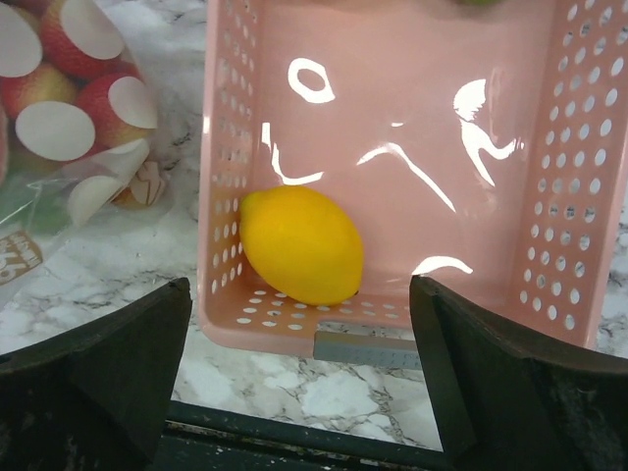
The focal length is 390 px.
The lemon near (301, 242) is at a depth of 21.7 cm.
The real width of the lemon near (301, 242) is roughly 7.1 cm.
